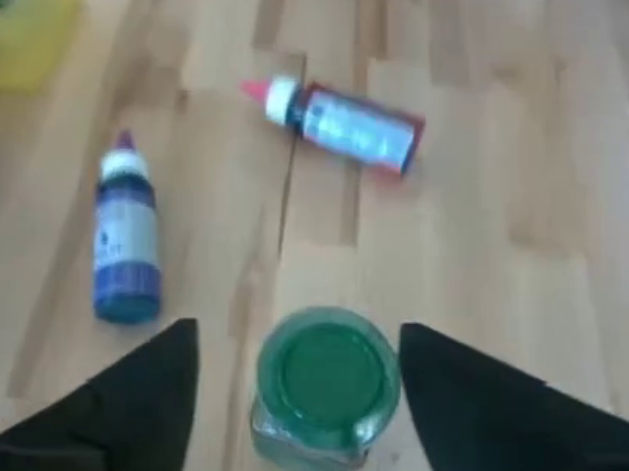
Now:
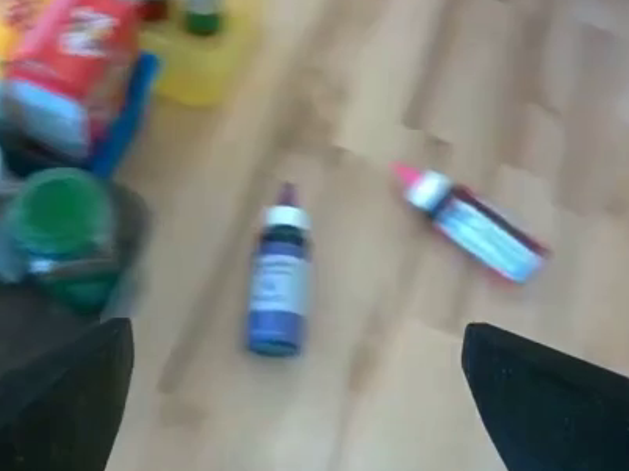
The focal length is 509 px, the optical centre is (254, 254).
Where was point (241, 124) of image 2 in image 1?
[74, 93]
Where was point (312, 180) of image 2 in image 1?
[158, 130]
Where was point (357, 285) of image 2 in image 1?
[226, 223]
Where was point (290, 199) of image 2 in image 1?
[122, 145]
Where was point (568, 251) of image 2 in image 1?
[462, 128]
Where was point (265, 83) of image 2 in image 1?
[95, 48]
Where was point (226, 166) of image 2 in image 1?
[61, 139]
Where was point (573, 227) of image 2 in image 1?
[462, 103]
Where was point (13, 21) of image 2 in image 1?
out of view
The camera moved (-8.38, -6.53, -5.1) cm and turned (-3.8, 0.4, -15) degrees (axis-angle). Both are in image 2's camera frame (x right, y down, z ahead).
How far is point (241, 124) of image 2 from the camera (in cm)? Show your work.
Same point in image 1: (74, 93)
Lens distortion: small
Without the rotation = (74, 93) rotated by (3.8, -0.4, 15) degrees = (119, 12)
Shift in x = 119 − 241 = -122 px
Pixels from centre = 119 − 254 = -135 px
Depth = (focal length × move right − pixels from centre × move ahead) ÷ shift = (509 × (-8.38) − (-135) × (-5.1)) ÷ (-122) = (-4265.42 − 688.5) ÷ (-122) = -4953.92 ÷ (-122) = 40.6 cm
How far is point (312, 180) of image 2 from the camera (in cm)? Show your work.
Same point in image 1: (158, 130)
Lens distortion: small
Without the rotation = (158, 130) rotated by (3.8, -0.4, 15) degrees = (193, 72)
Shift in x = 193 − 312 = -119 px
Pixels from centre = 193 − 254 = -61 px
Depth = (focal length × move right − pixels from centre × move ahead) ÷ shift = (509 × (-8.38) − (-61) × (-5.1)) ÷ (-119) = (-4265.42 − 311.1) ÷ (-119) = -4576.52 ÷ (-119) = 38.5 cm
